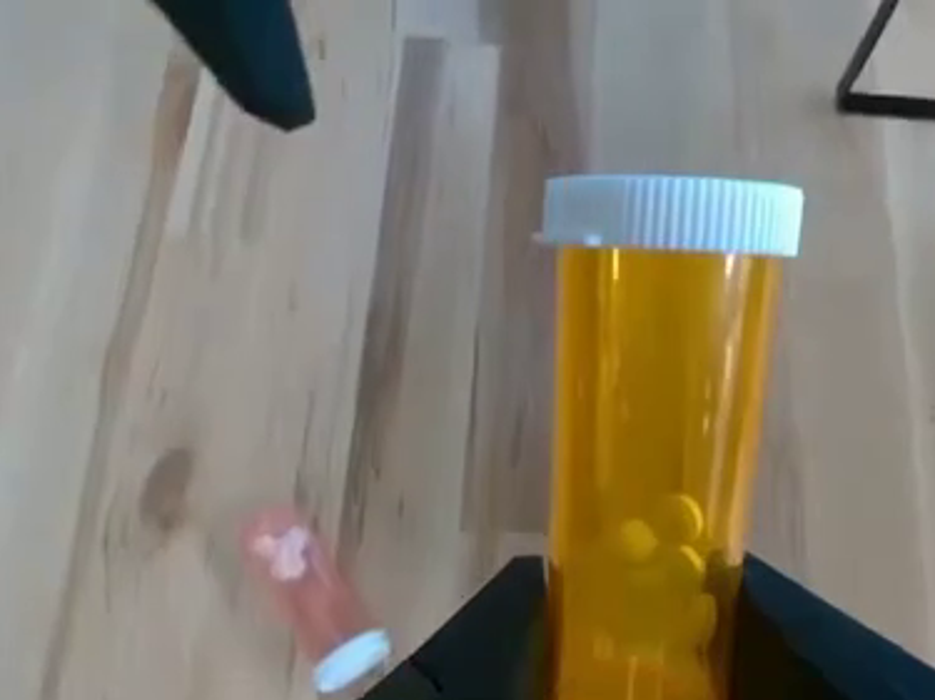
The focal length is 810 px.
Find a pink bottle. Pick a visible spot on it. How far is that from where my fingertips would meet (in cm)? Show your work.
Where the fingertips would meet: pixel (637, 586), depth ≈ 10.9 cm
Pink bottle: pixel (340, 638), depth ≈ 28.4 cm
Ahead = object depth − fingertip depth = 28.4 − 10.9 = 17.5 cm
Right of the fingertips ≈ -8.7 cm
Down from the fingertips ≈ 4.8 cm
Distance = √(ahead² + right² + down²) = √(17.5² + (-8.7)² + 4.8²) = 20.1 cm
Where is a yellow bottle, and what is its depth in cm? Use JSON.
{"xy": [674, 245], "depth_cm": 8.2}
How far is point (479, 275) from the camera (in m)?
0.334
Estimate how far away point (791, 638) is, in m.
0.078
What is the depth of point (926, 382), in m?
0.334
